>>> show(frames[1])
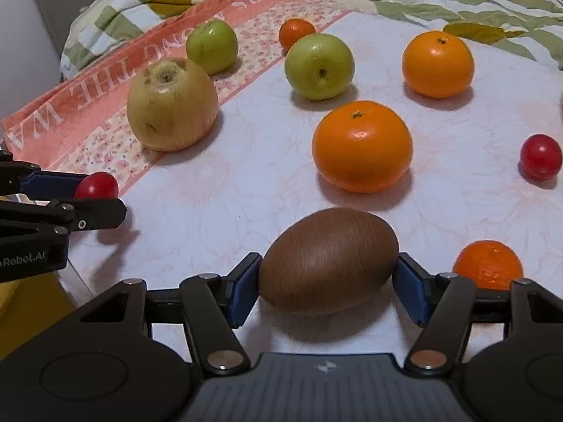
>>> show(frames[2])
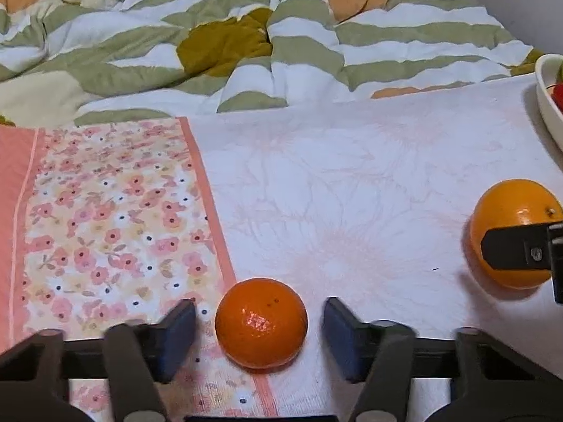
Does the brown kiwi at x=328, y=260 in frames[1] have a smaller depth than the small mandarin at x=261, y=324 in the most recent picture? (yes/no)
Yes.
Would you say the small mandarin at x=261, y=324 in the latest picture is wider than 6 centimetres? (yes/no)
No.
